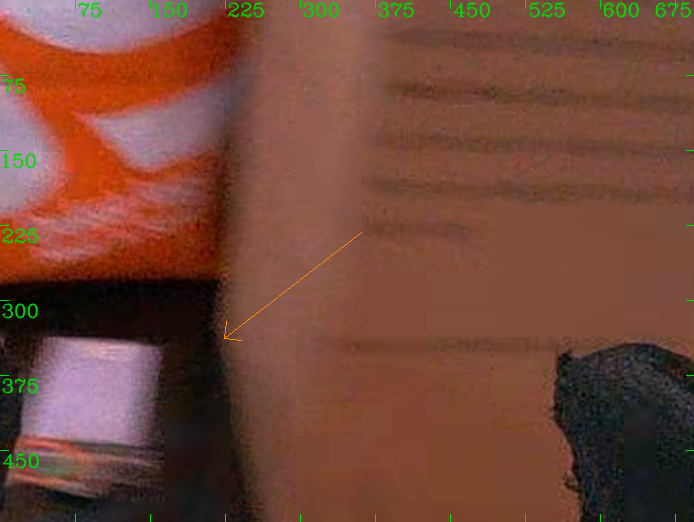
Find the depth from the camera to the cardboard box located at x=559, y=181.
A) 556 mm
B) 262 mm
B)
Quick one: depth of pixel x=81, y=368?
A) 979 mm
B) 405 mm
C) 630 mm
B)
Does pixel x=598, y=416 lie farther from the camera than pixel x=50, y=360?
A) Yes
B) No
B)
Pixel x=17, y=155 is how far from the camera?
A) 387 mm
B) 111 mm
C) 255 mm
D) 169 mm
A)
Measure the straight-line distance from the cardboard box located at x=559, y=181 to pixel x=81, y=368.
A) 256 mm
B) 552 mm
A)
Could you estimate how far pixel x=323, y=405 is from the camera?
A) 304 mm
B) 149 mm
A)
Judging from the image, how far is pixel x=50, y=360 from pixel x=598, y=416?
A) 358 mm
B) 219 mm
A)
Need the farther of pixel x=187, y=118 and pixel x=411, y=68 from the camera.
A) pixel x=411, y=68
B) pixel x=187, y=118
B)
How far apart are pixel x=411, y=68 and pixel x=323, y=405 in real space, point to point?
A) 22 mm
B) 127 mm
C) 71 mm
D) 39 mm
B)
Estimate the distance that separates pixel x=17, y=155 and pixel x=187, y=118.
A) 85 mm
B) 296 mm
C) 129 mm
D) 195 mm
A)
